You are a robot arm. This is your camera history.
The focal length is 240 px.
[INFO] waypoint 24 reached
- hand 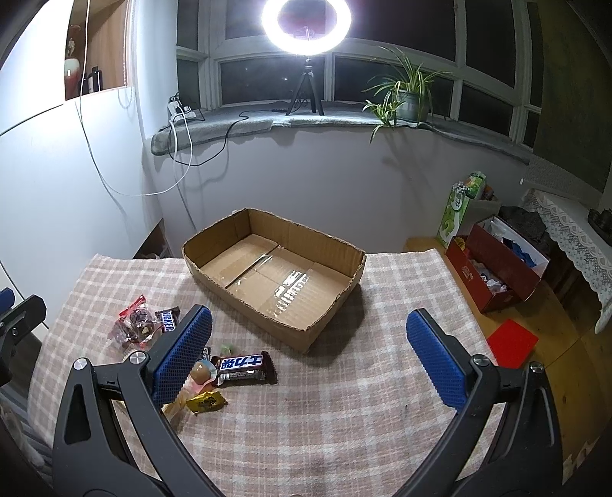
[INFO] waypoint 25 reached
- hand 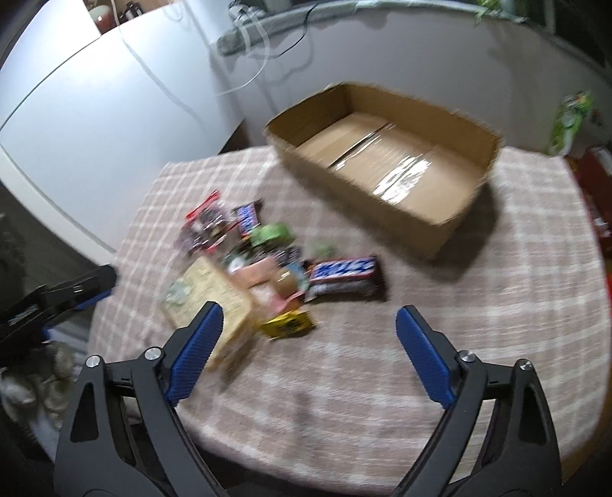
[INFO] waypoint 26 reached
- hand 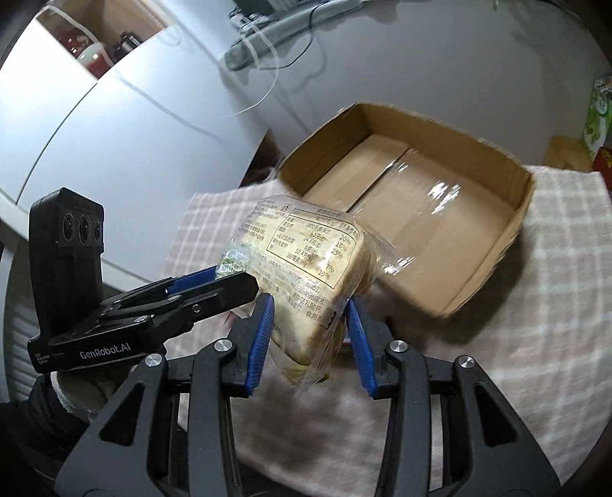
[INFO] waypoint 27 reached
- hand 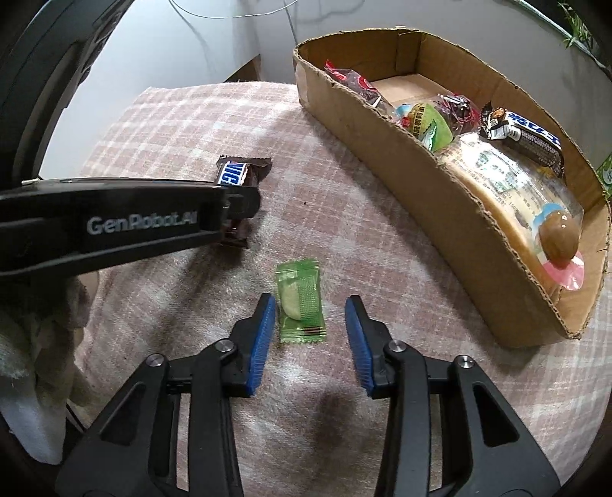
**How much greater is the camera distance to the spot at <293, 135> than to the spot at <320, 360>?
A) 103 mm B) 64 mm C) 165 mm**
B

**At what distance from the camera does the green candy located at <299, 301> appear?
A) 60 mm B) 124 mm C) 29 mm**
B

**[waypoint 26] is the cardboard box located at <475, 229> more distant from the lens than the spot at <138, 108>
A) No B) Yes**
A

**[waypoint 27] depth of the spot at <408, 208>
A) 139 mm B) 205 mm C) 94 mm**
A

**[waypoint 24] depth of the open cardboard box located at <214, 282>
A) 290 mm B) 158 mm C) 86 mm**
A

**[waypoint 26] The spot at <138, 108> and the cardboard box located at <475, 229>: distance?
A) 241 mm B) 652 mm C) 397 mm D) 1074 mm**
B

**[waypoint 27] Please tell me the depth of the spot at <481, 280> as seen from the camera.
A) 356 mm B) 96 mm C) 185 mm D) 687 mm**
B

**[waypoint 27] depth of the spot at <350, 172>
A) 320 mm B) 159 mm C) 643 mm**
B

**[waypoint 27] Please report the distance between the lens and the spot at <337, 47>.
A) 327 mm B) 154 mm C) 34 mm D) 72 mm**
B

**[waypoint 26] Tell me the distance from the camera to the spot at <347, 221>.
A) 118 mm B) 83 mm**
A

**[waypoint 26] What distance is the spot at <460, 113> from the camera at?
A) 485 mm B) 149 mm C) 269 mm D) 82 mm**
A

